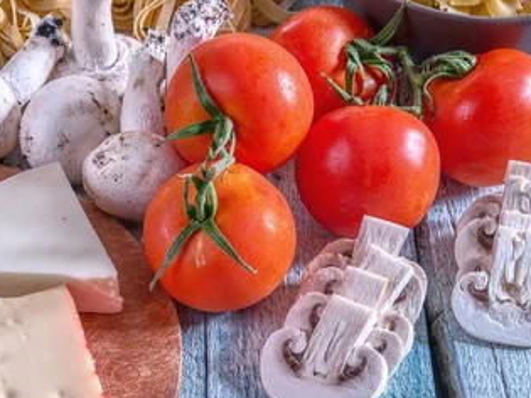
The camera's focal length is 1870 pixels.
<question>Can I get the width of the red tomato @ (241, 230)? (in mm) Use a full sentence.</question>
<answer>Measured across, the red tomato @ (241, 230) comes to 60 mm.</answer>
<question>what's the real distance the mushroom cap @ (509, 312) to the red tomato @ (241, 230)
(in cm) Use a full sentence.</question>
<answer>The mushroom cap @ (509, 312) and the red tomato @ (241, 230) are 12.0 cm apart.</answer>
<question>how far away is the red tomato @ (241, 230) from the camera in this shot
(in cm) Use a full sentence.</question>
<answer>From the lens, the red tomato @ (241, 230) is about 73.9 cm away.</answer>
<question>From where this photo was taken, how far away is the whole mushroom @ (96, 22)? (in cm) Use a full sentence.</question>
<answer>The distance between the lens and the whole mushroom @ (96, 22) is 84.0 cm.</answer>
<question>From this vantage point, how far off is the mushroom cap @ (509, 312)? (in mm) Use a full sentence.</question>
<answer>The distance from the camera to the mushroom cap @ (509, 312) is 770 mm.</answer>
